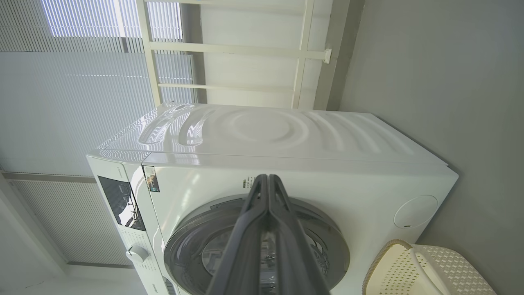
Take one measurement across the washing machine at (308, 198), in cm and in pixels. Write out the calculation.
Physical size ≈ 74.2 cm
Opposite edges: (103, 198), (444, 198)
Size in the image = 444 - 103 = 341 px
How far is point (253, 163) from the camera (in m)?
0.396
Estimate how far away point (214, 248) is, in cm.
47.4
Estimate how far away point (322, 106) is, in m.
1.064
